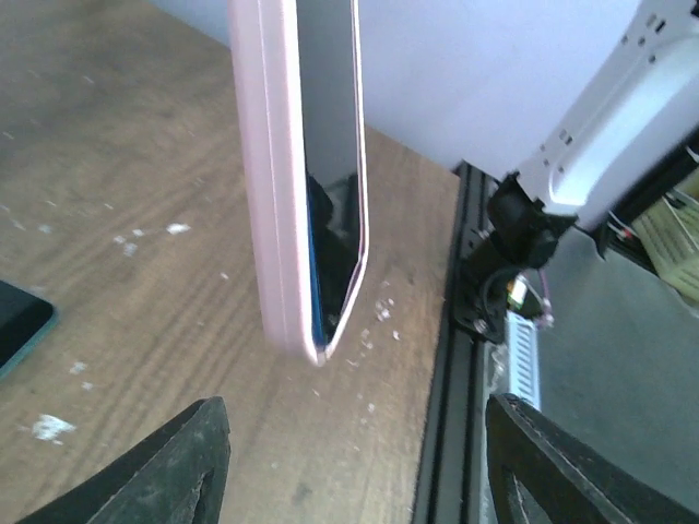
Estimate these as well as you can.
> The phone located at 295,48 - right of the hand or not?
A) No B) Yes
A
> For the tool to point directly at the phone located at 295,48, does it move up or down in the camera picture?
A) up B) down
A
> In the approach direction, what's the distance between the fingertips and the phone located at 295,48? Roughly is fine.
0.01 metres
